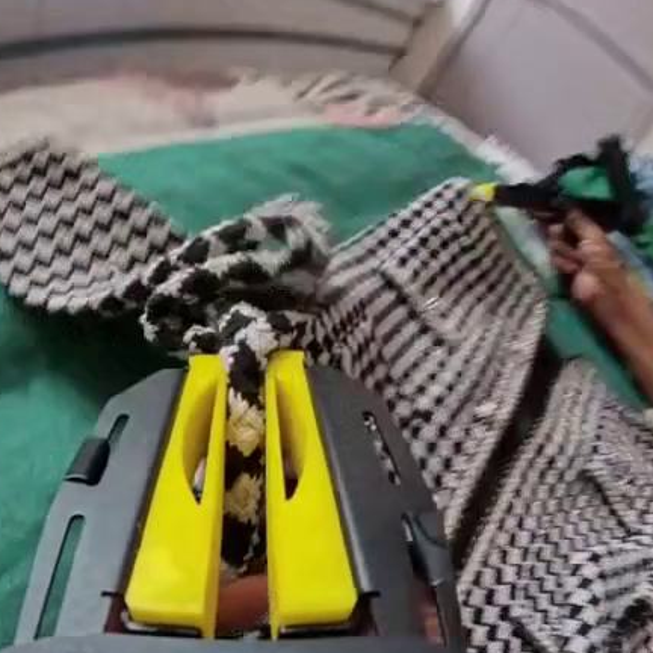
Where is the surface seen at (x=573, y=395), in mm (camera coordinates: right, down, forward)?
(394, 100, 619)

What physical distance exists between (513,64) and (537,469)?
2.952 meters

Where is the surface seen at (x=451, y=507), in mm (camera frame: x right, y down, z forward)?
(134, 182, 412)

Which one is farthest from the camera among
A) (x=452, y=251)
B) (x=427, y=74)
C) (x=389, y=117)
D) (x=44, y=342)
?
(x=427, y=74)

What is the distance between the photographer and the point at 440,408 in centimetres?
49.4

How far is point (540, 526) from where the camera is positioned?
45.1cm

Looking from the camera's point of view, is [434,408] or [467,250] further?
[467,250]

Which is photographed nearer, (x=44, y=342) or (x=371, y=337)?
(x=44, y=342)

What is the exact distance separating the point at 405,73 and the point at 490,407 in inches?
119.75

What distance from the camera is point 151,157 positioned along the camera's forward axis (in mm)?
522

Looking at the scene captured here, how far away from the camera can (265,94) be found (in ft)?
2.834

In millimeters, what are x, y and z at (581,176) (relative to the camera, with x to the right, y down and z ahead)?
(562, -327, 829)

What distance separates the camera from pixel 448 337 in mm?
575

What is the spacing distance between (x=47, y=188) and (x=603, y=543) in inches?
32.18

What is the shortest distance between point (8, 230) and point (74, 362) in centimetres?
16.0

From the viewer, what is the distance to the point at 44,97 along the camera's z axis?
556 mm

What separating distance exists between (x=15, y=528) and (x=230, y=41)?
1.815m

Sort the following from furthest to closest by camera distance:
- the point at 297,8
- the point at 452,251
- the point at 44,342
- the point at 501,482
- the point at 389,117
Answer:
1. the point at 297,8
2. the point at 389,117
3. the point at 452,251
4. the point at 501,482
5. the point at 44,342

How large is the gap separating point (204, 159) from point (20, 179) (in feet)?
0.871

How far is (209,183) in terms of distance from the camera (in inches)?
21.28

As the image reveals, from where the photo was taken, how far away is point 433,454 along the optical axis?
450mm

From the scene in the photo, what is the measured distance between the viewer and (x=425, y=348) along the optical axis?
21.32 inches
